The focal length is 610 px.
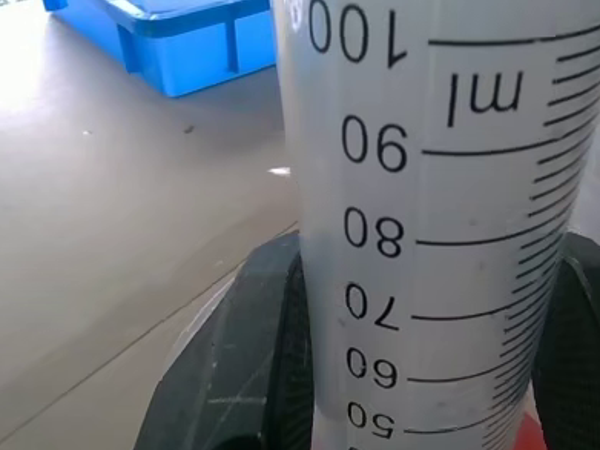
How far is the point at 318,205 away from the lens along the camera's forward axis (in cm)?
6.6

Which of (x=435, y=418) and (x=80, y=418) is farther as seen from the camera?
(x=80, y=418)

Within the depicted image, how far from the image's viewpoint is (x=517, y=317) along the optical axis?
0.068m

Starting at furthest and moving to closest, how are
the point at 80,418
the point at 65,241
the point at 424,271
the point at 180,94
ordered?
1. the point at 180,94
2. the point at 65,241
3. the point at 80,418
4. the point at 424,271

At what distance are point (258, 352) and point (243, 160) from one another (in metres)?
0.270

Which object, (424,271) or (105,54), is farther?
(105,54)

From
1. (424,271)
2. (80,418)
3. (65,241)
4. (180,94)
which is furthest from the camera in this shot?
(180,94)

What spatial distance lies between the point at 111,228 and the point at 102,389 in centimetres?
9.0

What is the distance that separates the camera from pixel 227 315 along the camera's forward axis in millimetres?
72

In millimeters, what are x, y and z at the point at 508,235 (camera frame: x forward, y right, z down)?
(60, 21, 1)

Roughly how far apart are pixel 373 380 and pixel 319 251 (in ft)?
0.058

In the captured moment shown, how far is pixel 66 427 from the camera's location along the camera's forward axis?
202mm

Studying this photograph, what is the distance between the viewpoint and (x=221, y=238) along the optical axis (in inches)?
10.78

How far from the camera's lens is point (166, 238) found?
275 millimetres

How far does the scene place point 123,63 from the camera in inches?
16.75

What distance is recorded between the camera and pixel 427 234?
60 mm

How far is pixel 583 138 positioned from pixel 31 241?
26.1cm

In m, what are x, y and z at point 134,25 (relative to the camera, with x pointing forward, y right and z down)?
(0.355, -0.094, -0.114)

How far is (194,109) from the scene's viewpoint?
0.377 m

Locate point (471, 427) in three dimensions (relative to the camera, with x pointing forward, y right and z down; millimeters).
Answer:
(77, 22, 26)

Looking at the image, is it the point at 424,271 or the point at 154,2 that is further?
the point at 154,2

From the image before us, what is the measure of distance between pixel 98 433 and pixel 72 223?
0.116m

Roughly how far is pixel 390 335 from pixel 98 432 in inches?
6.31
